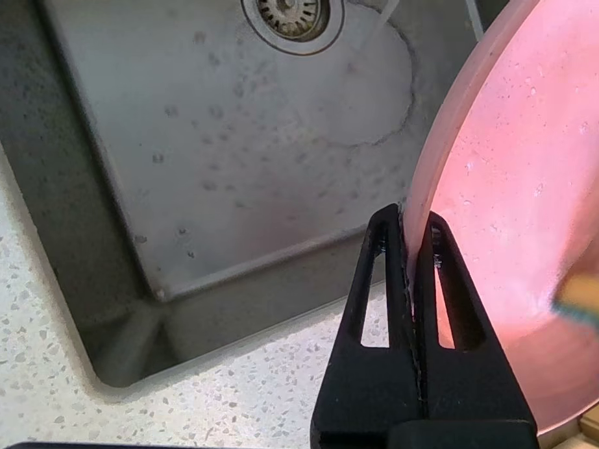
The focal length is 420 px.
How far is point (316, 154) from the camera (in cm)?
49.8
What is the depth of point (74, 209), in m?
0.291
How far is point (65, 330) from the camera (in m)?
0.210
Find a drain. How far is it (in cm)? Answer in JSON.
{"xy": [298, 24], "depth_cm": 50.3}
